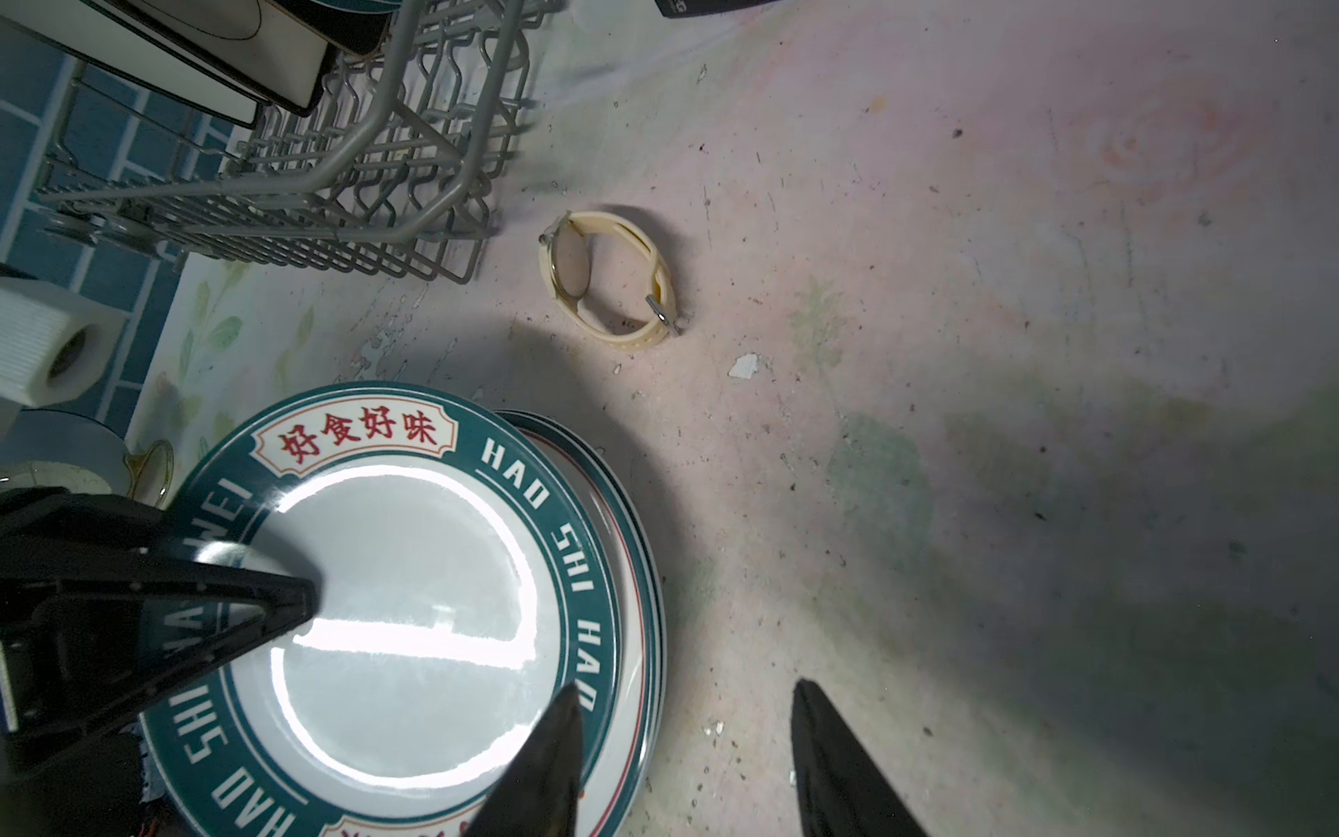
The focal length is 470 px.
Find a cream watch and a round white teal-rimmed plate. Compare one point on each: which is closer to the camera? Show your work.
Cream watch: pixel (565, 254), depth ≈ 20.8 cm
Round white teal-rimmed plate: pixel (360, 730), depth ≈ 18.3 cm
Comparison: 18.3 < 20.8
Closer to the camera: round white teal-rimmed plate
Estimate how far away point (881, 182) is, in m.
0.18
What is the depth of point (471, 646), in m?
0.18
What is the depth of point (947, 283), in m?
0.16
